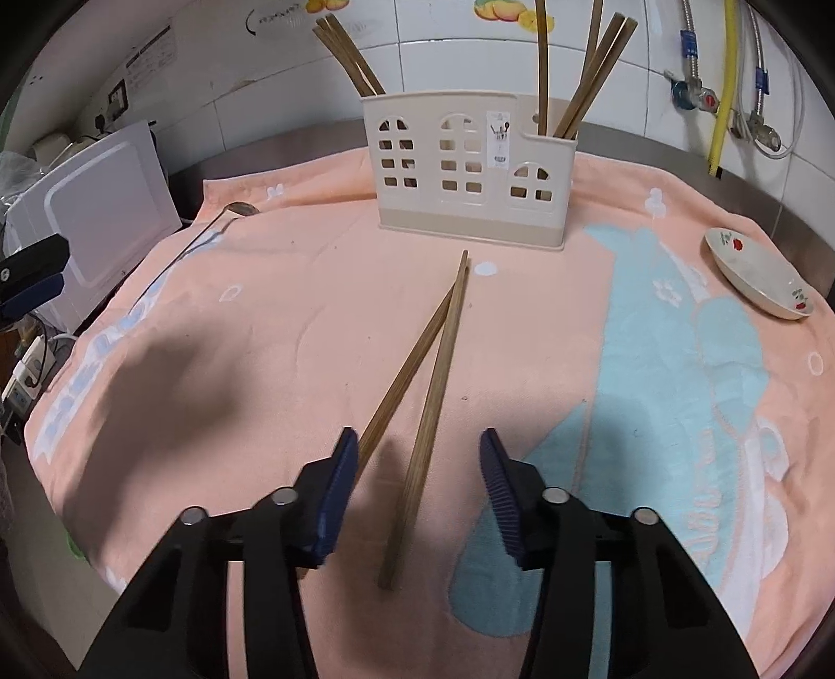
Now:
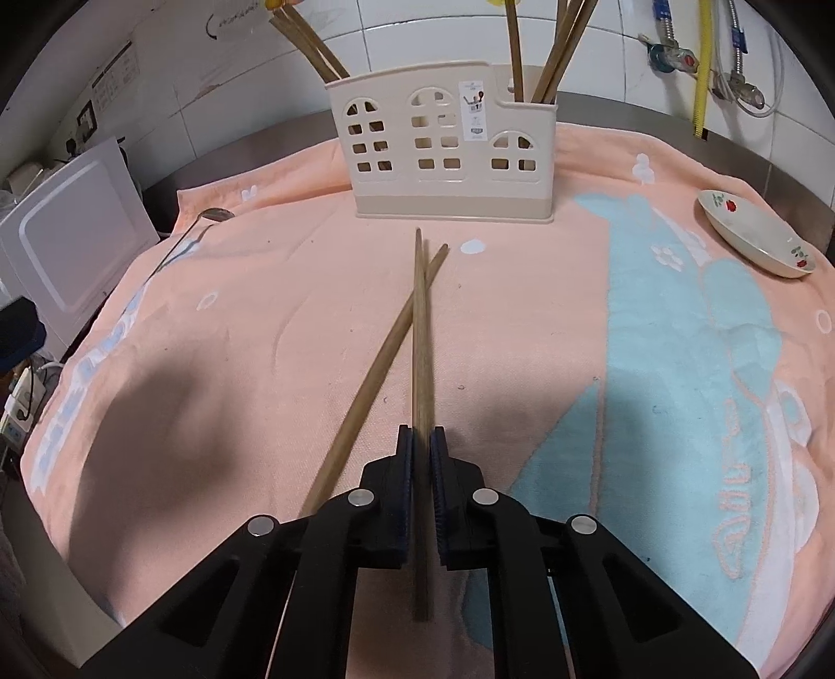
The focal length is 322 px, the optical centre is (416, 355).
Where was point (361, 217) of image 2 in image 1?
[384, 228]
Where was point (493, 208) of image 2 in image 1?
[508, 233]
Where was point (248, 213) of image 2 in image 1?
[273, 211]
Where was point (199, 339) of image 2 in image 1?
[222, 330]
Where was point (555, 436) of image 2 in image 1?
[543, 448]
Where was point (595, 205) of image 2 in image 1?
[604, 236]
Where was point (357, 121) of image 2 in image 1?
[388, 137]
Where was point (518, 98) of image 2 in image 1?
[541, 130]
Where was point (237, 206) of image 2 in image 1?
[262, 202]
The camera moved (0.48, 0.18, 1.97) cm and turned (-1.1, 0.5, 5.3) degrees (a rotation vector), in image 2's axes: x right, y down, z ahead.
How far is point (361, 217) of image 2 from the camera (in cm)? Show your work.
Same point in image 1: (384, 228)
Lens distortion: too large to triangulate
Depth ≈ 29.5 cm
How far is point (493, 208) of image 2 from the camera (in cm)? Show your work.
Same point in image 1: (508, 233)
Lens distortion: too large to triangulate
Depth ≈ 25.0 cm
